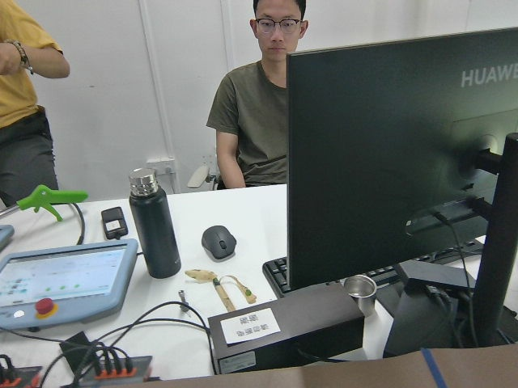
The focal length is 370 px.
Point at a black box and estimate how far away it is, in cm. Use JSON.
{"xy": [320, 319], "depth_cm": 55.9}
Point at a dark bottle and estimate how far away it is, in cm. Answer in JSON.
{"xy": [148, 200], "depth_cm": 69.4}
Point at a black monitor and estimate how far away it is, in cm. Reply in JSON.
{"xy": [394, 119], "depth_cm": 43.2}
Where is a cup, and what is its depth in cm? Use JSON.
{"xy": [360, 286], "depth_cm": 65.7}
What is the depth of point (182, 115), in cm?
222.4
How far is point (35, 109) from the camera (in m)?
1.45
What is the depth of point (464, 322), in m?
0.57
